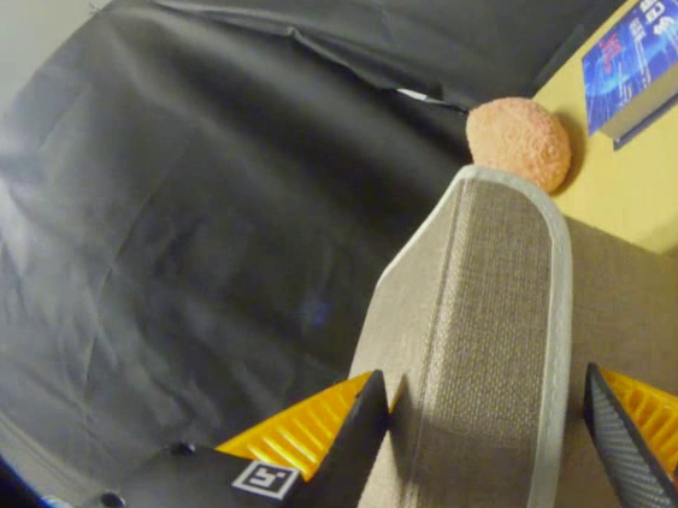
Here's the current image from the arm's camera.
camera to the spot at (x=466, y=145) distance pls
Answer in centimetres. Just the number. 81.8
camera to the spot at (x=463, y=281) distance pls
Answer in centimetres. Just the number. 13.0
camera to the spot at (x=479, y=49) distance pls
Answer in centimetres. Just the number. 66.3
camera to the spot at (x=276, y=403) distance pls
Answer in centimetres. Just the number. 66.9
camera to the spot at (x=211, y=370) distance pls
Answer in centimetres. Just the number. 68.2
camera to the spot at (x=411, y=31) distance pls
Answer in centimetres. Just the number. 69.6
